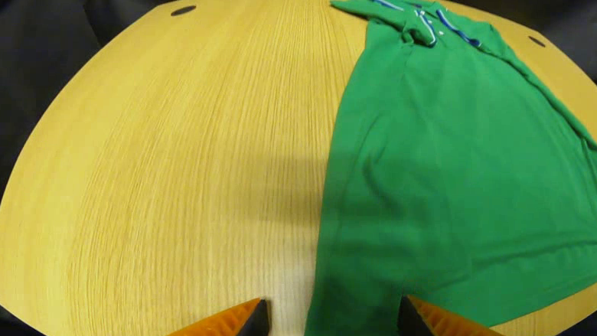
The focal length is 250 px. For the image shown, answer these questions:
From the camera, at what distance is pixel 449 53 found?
0.804ft

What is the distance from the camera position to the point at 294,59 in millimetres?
239

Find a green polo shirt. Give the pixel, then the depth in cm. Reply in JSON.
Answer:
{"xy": [457, 162], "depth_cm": 16.3}

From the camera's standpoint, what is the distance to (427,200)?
0.491ft

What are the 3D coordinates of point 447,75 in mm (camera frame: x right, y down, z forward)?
(159, -121, 217)

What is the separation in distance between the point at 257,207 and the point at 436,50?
0.981 ft

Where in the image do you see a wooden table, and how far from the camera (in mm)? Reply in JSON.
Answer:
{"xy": [158, 154], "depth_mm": 182}

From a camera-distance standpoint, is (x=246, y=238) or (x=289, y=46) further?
(x=289, y=46)

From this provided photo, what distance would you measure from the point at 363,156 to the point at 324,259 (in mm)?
84

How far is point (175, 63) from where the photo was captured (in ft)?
0.833

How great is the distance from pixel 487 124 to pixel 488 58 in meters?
0.181

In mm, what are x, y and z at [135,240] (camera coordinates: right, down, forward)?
(-125, 57, 146)

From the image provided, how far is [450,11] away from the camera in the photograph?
1.098ft

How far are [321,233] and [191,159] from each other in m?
0.115

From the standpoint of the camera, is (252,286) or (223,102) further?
(223,102)

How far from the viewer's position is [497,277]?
115 mm

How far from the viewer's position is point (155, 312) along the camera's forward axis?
0.121 meters

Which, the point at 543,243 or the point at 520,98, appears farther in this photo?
the point at 520,98

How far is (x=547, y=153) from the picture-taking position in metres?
0.159
